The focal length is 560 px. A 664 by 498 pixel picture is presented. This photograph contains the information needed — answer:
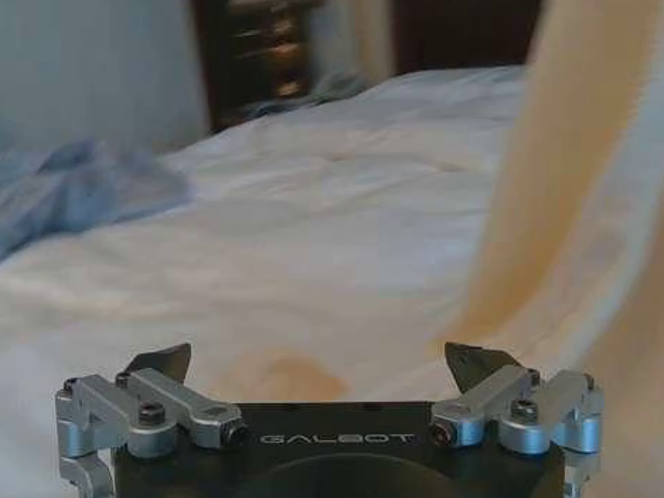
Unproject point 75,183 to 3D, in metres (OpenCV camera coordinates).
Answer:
(-0.405, -0.104, 0.850)

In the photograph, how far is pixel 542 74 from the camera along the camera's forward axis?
28.5 centimetres

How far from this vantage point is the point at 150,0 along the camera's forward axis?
10.727 ft

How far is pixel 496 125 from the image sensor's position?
992mm

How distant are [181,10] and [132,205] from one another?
2.963 m

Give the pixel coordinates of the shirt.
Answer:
(627, 150)

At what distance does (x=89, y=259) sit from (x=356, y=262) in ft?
1.123

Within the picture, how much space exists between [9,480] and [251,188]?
27.99 inches

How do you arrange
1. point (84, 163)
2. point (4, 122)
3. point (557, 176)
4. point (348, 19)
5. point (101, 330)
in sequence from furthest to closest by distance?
point (4, 122)
point (348, 19)
point (84, 163)
point (101, 330)
point (557, 176)

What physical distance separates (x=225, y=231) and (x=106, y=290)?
19.1 centimetres

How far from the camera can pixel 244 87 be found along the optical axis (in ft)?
11.636

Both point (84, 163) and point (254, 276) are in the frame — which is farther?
point (84, 163)

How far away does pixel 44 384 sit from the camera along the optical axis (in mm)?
420

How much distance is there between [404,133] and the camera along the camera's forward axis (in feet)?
3.550

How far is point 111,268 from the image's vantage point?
657 mm

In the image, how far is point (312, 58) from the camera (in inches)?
106.47

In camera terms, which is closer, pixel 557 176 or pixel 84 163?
pixel 557 176

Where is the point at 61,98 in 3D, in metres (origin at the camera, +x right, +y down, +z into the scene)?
(-1.546, -0.863, 3.049)
